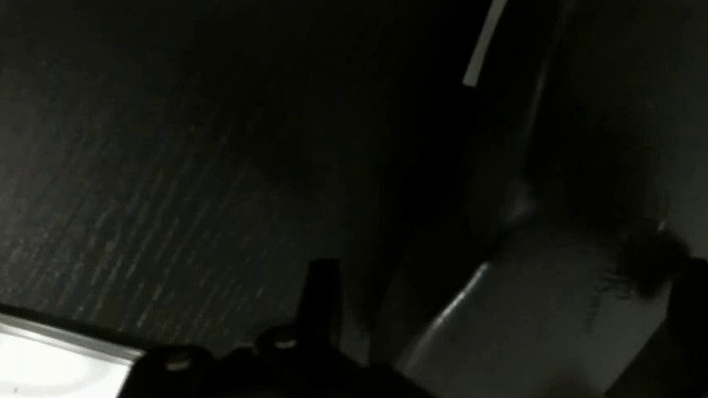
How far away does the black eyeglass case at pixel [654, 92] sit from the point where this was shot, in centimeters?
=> 12.4
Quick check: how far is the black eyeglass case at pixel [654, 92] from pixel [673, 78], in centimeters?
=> 0.5
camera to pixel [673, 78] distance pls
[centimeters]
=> 12.3
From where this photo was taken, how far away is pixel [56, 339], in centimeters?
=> 18.4
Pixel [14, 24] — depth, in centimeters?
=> 14.5
